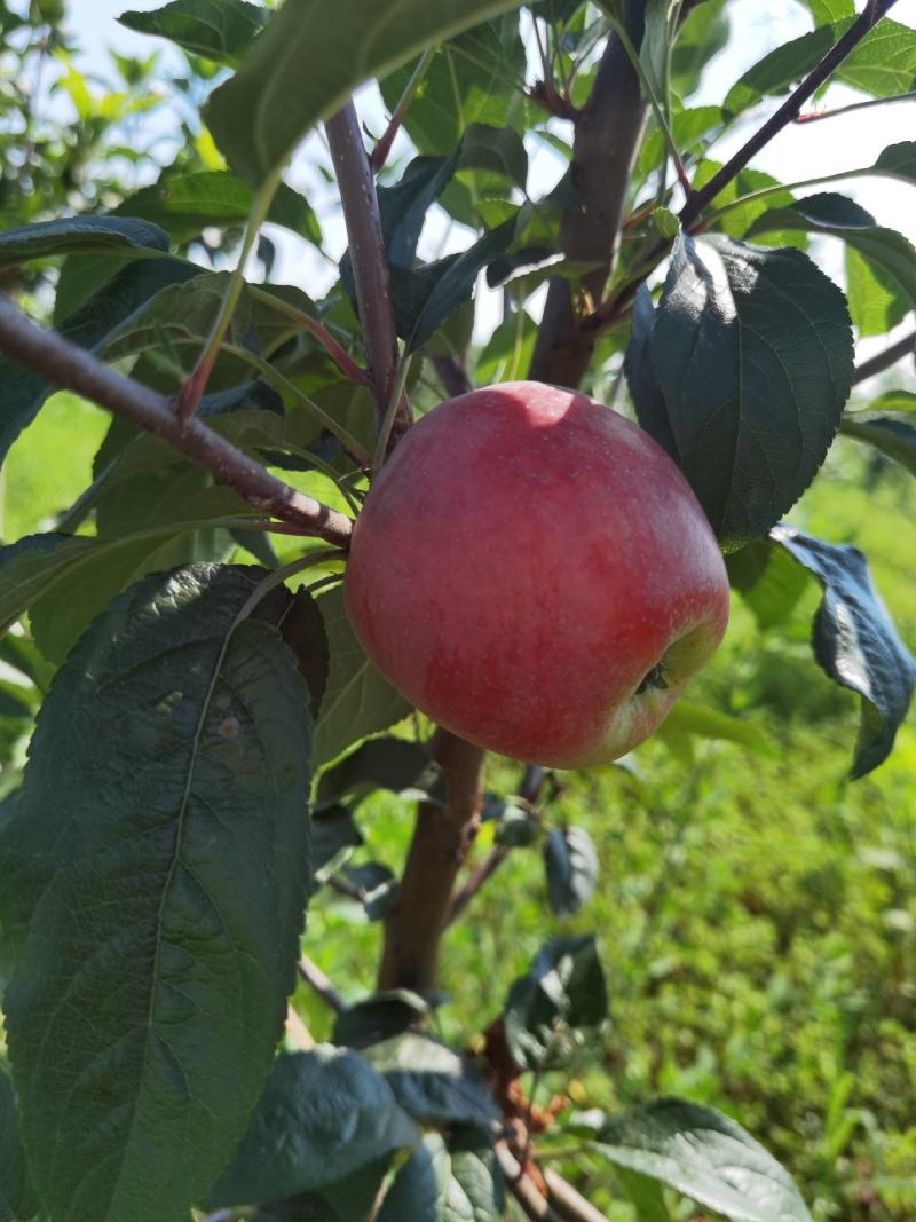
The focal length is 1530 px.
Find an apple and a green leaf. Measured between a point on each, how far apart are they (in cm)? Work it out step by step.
Apple: at (535, 576), depth ≈ 31.0 cm
Green leaf: at (742, 377), depth ≈ 33.5 cm
Offset in the image plane ≈ 6.4 cm
Depth offset = 33.5 - 31.0 = 2.5 cm
Distance = sqrt(offset in the image plane^2 + depth offset^2) = sqrt(6.4^2 + 2.5^2) = 6.9 cm
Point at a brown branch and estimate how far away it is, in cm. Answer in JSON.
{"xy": [366, 251], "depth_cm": 35.4}
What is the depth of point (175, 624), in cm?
34.3
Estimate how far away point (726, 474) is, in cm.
33.5
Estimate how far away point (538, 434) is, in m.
0.325
